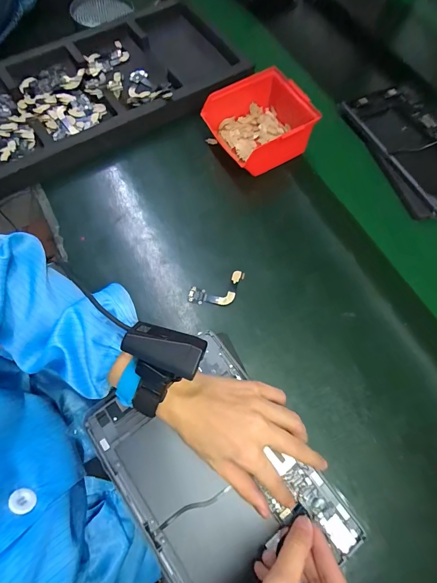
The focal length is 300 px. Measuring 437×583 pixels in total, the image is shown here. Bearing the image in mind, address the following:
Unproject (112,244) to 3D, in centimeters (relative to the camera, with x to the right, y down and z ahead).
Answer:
(-14.4, -6.4, 41.2)

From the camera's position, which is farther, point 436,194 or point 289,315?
point 436,194

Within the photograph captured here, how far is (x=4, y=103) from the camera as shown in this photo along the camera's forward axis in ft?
1.551

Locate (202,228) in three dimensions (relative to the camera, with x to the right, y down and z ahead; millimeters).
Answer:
(-22, -87, 420)

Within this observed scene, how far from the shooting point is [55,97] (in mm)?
468

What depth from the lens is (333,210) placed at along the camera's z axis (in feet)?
1.454

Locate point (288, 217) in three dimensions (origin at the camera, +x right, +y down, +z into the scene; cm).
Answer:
(10.1, -10.7, 43.8)

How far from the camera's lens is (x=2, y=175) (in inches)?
16.18

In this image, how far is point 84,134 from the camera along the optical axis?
436 millimetres

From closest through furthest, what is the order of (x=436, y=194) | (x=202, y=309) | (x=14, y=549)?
(x=14, y=549) → (x=202, y=309) → (x=436, y=194)

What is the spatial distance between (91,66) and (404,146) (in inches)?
20.75

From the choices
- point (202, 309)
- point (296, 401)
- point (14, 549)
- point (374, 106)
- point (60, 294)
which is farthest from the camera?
point (374, 106)

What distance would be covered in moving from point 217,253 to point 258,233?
0.223ft

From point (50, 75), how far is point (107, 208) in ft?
0.899

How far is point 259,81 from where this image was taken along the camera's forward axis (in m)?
0.444

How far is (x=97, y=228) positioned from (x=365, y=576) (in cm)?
49.7

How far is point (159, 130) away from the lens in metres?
0.479

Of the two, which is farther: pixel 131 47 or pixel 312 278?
pixel 131 47

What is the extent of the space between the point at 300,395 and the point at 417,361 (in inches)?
6.05

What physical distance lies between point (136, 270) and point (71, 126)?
260mm

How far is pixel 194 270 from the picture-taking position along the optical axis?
399 millimetres

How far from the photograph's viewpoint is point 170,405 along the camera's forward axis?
28.5cm

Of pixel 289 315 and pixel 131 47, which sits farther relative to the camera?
pixel 131 47
